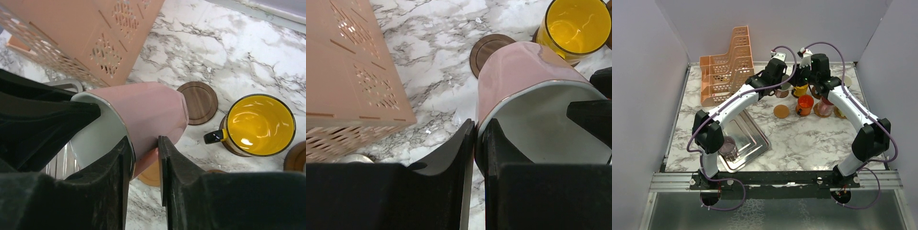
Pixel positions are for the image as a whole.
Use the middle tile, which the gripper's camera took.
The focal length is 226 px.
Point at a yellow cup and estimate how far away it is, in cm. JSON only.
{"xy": [577, 23], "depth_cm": 35.6}
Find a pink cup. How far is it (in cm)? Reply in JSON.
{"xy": [518, 69], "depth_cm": 13.2}
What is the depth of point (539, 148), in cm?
16.6
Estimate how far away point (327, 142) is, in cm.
23.5
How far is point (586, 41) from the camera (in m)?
0.357
